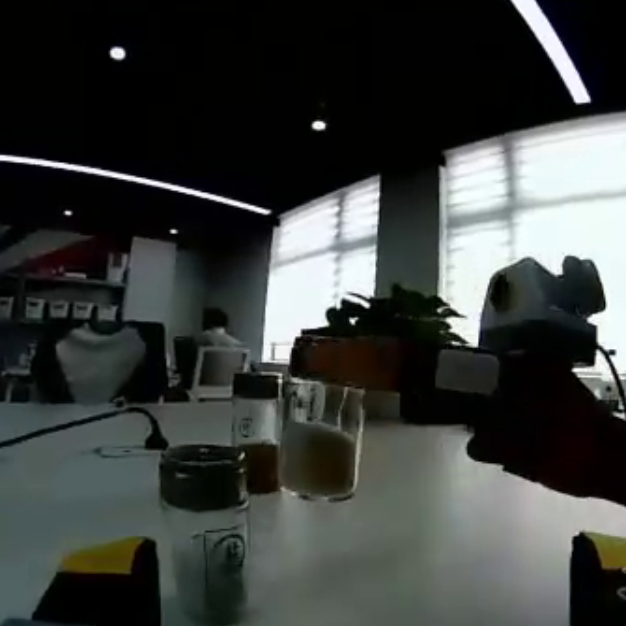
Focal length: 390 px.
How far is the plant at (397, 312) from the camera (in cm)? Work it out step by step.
Actual size ≈ 35.9 cm
Endpoints: (329, 308), (462, 317)
Size in the image = sqrt((462 - 329)^2 + (317 - 308)^2) = 133 px
Distance = focal length * actual size / size in the image = 390 * 35.9 / 133 = 105.3 cm
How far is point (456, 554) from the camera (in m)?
0.262
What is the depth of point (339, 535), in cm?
29.3
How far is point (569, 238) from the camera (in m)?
2.163
